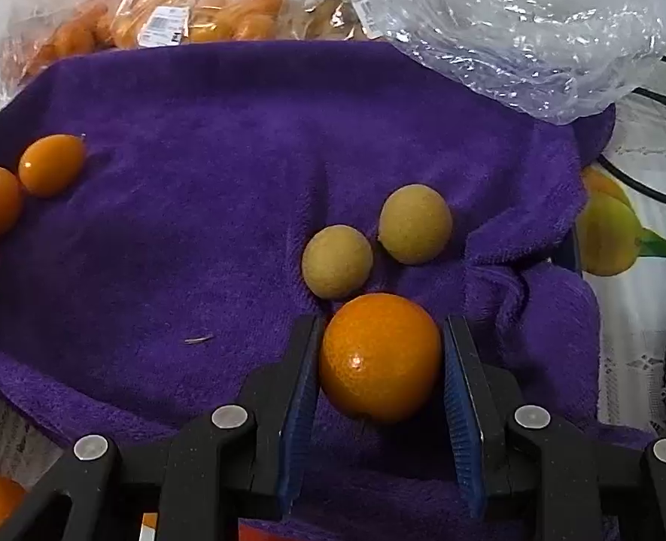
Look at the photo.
In terms of distance to the camera, between the spot at pixel [397, 396] and the spot at pixel [521, 68] the larger belongs to the spot at pixel [521, 68].
The spot at pixel [558, 80] sits 17.1 cm from the camera.
Looking through the camera, the spot at pixel [275, 299] is about 16.7 cm away.
